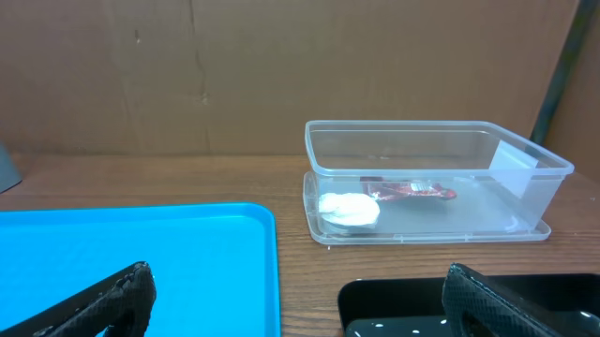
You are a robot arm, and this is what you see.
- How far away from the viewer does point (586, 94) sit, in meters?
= 0.559
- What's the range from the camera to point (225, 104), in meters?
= 0.589
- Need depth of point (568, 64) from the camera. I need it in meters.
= 0.567
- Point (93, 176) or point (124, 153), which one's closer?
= point (93, 176)
